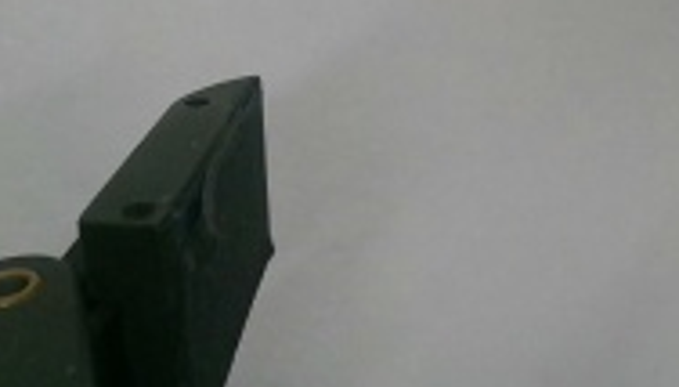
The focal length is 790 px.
The surface at (442, 19) is at a depth of 195 millimeters.
From the viewpoint of this photo, the surface at (608, 291) is 181 millimeters away.
The vector from the surface at (608, 291) to the surface at (417, 59) has a length of 71 millimeters.
Seen from the camera, the surface at (384, 23) lies at a depth of 190 millimeters.
Relative to the camera, the surface at (225, 229) sits at a depth of 88 millimeters.
The surface at (417, 59) is at a depth of 189 millimeters.
The nearer to the camera, of the surface at (413, 103) and the surface at (99, 226), is the surface at (99, 226).
